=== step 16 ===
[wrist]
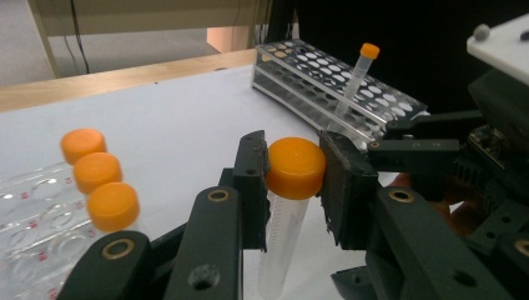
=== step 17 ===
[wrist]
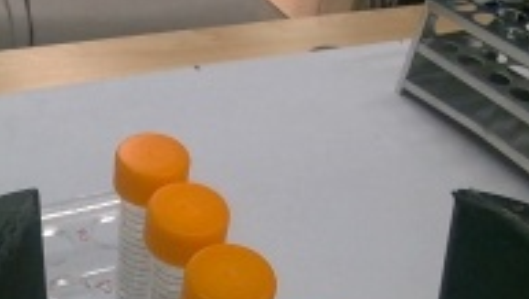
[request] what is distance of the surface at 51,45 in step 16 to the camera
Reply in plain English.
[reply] About 126.7 cm.
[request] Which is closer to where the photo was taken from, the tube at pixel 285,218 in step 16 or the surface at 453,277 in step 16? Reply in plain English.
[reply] The nearer one is the surface at 453,277 in step 16.
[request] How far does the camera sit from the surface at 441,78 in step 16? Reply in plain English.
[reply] The depth is 88.8 cm.
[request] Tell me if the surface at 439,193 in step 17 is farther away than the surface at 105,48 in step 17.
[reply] No
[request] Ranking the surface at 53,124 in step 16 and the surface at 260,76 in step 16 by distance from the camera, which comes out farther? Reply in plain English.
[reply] The surface at 260,76 in step 16 lies farther out.
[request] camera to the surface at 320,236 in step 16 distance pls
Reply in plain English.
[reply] About 26.8 cm.
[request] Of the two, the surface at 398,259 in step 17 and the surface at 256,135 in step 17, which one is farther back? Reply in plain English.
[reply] The surface at 256,135 in step 17, it's more distant.
